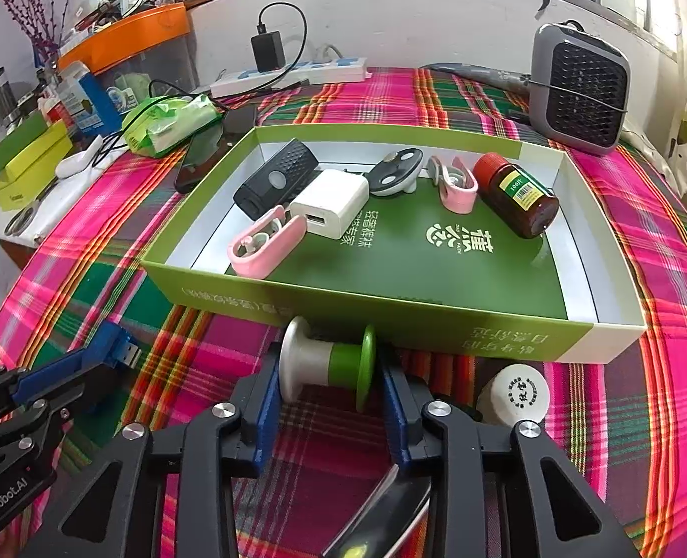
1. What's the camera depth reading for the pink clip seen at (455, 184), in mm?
Its depth is about 173 millimeters.
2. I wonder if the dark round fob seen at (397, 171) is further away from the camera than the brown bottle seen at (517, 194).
yes
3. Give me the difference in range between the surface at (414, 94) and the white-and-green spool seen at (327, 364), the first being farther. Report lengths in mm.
About 231 millimeters.
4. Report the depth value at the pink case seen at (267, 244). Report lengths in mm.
The camera is 146 millimeters from the pink case seen at (267, 244).
